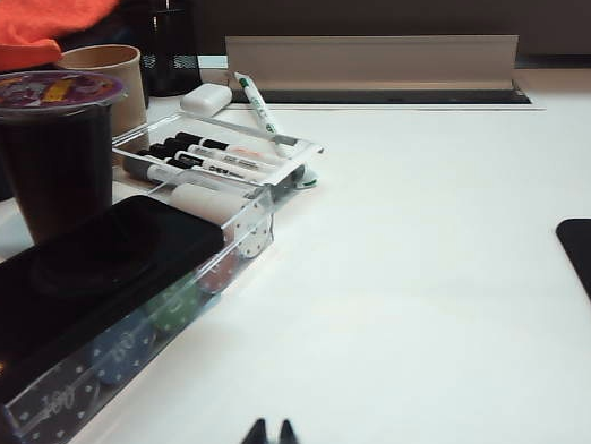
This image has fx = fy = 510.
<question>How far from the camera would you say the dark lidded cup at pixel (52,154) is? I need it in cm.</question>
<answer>30.2 cm</answer>
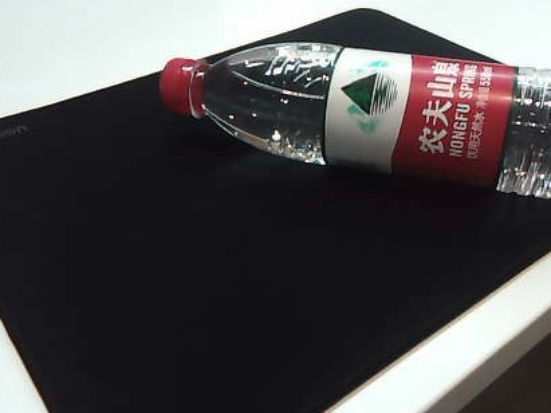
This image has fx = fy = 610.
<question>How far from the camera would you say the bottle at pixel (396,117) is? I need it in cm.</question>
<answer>29.1 cm</answer>
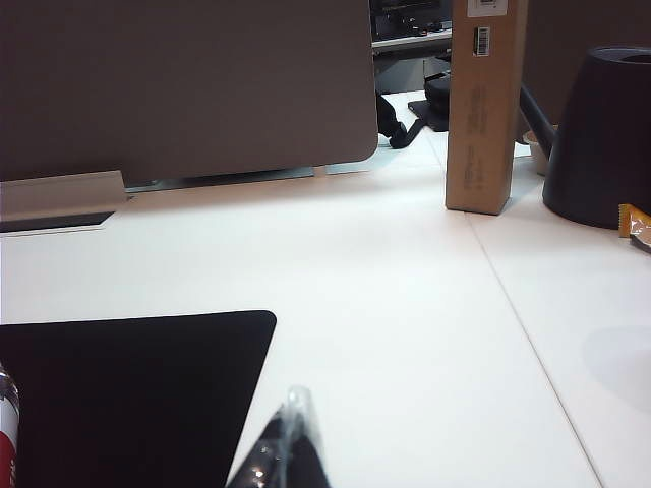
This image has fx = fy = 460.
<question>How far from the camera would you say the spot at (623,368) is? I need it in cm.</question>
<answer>31.7 cm</answer>
